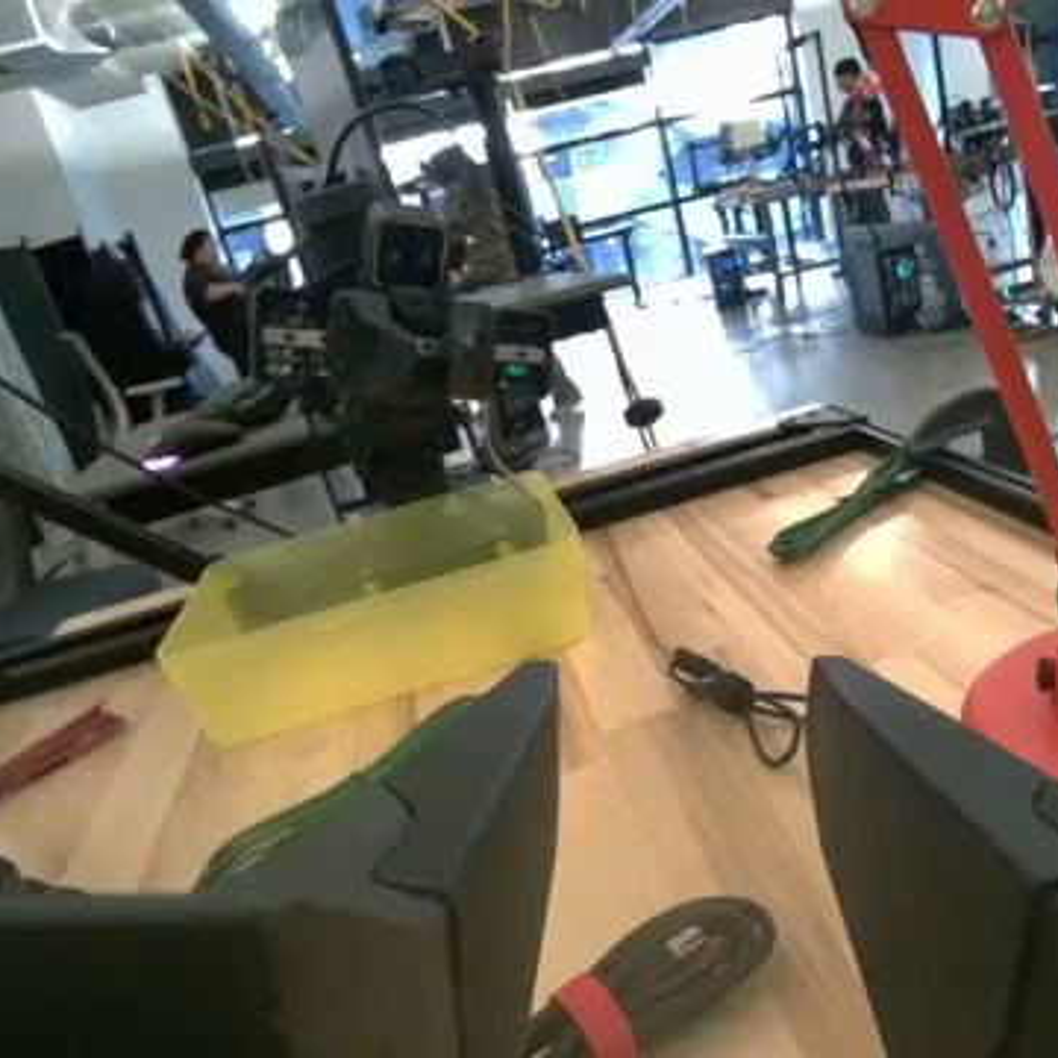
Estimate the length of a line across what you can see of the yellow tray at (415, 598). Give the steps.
Physical size: about 24.3 cm
Opposite edges: (165, 671), (579, 548)
Size in pixels = sqrt((579 - 165)^2 + (671 - 548)^2) = 432 px
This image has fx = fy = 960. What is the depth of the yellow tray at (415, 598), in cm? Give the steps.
Distance from the camera = focal length * physical size / size in pixels = 960 * 24.3 / 432 = 54.0 cm
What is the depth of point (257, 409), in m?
1.272
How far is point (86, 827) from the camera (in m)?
0.509
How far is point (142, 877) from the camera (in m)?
0.451
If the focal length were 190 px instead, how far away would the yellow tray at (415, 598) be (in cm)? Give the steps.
Distance from the camera = focal length * physical size / size in pixels = 190 * 24.3 / 432 = 10.7 cm
